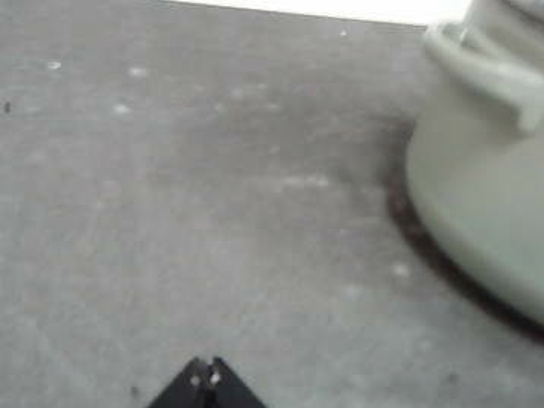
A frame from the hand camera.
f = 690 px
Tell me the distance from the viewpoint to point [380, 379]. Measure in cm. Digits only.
31.1
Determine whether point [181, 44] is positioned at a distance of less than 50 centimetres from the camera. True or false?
False.
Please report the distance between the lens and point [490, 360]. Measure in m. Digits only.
0.337
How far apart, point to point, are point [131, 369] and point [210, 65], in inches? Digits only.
14.0
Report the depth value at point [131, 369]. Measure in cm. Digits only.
28.3
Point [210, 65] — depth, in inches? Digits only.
23.0
